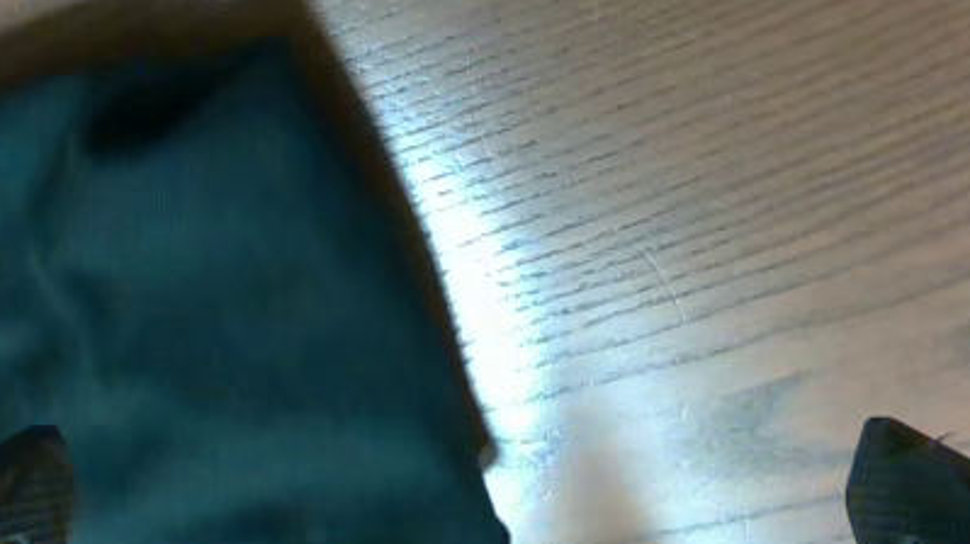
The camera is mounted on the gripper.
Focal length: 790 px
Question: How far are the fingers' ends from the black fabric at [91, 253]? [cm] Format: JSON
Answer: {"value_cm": 14.3}

